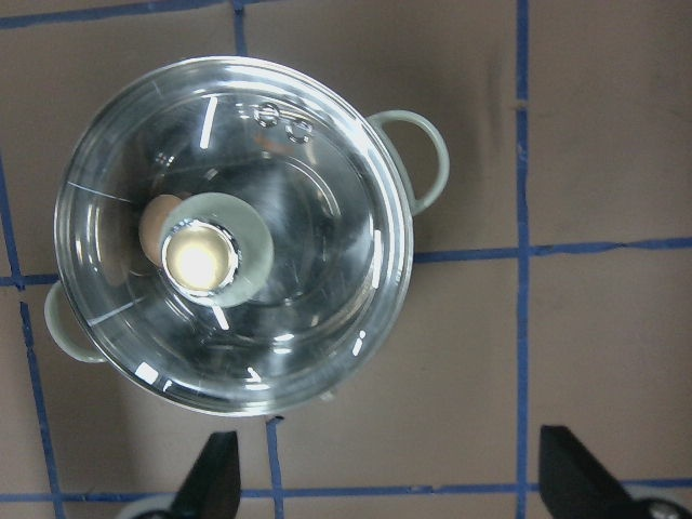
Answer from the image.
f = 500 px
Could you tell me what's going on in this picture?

A round pot covered by a clear lid sits on a brown surface crossed by blue lines, with dark gripper fingers at the bottom edge.

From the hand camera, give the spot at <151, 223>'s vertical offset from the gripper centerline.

Up by 0.060 m.

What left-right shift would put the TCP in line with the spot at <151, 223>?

Left by 0.164 m.

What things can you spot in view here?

I can see a pot with pale handles, a clear lid with a knob, a brown surface with blue lines, and dark gripper fingers.

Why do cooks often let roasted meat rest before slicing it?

Resting helps the meat hold on to more of its juices when it's cut.

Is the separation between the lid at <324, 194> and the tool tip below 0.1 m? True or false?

False.

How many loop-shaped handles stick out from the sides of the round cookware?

Two handles.

